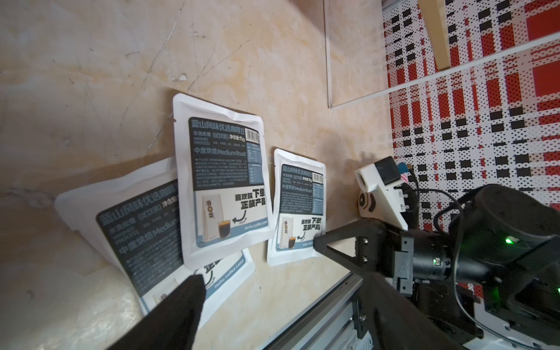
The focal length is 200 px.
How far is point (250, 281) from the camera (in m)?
0.201
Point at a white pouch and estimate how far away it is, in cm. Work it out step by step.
Position in the image: (220, 150)
Opposite edges: (218, 106), (229, 255)
Size in the image = √((229 - 218)² + (255 - 106)²) = 149 px
True size ≈ 12.2 cm
Depth = focal length × true size / size in the image = 200 × 12.2 / 149 = 16.4 cm
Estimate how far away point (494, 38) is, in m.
0.512
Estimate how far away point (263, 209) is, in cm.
19.8
